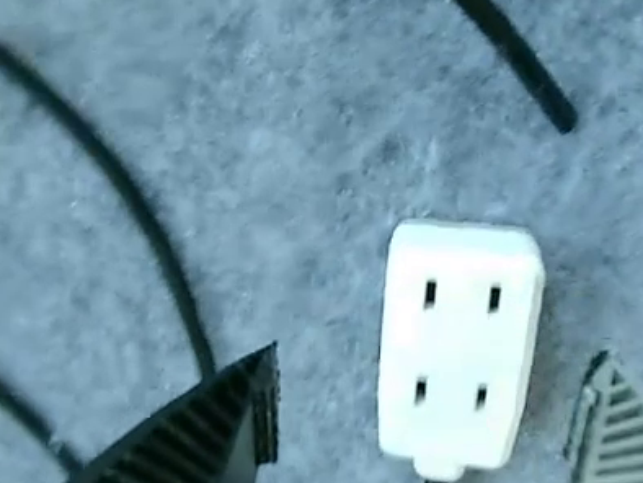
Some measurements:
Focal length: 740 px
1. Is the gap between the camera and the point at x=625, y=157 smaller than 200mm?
Yes.
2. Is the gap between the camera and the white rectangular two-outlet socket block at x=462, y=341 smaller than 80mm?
No.
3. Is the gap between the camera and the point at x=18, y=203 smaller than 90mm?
No.
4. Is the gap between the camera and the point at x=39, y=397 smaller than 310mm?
Yes.
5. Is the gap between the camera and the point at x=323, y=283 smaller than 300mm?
Yes.
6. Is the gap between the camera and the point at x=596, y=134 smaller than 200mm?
Yes.
